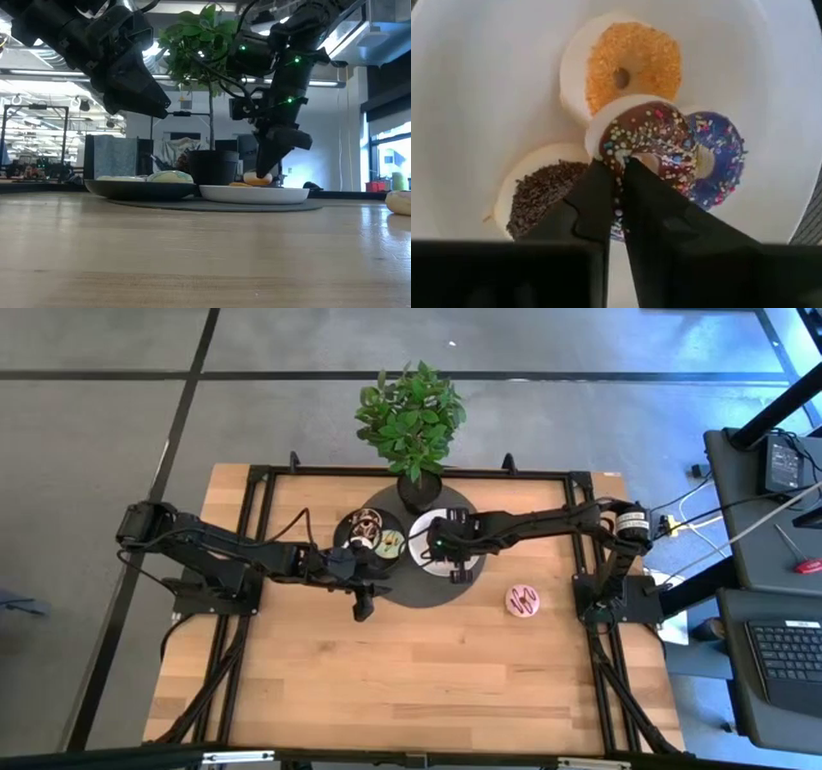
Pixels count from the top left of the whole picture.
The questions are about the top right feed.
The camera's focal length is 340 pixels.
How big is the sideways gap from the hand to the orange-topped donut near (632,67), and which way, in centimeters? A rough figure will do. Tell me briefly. Around 1cm right.
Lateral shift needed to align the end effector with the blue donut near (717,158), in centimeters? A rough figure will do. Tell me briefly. Something like 5cm right.
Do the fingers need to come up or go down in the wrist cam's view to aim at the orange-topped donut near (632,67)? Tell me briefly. Go up to aim at the orange-topped donut near (632,67).
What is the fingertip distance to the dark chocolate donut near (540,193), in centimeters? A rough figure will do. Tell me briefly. The gap is 3cm.
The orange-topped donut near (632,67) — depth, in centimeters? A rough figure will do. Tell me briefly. About 13cm from the camera.
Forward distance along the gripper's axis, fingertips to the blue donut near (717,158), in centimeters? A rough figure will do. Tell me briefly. 4cm along the approach axis.
